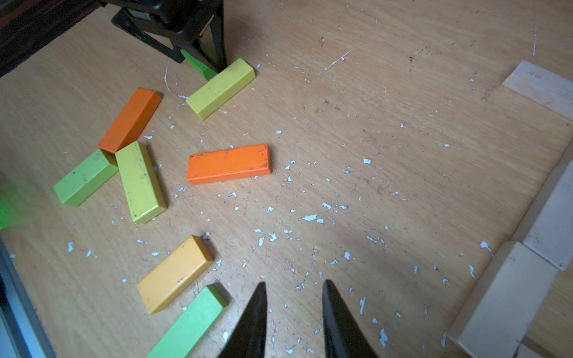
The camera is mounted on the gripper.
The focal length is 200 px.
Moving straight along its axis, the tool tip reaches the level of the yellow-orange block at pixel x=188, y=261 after 66mm.
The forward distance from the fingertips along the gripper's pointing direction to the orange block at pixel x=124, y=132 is 175mm.
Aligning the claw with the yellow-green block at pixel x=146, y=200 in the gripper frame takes 150mm to the left and 24mm down.
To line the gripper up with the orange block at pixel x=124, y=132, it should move 202mm to the left and 25mm up.
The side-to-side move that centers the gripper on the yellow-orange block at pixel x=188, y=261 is 92mm to the left.
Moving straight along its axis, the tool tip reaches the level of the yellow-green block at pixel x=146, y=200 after 111mm.
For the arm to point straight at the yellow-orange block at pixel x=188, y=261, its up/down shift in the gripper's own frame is 56mm down.
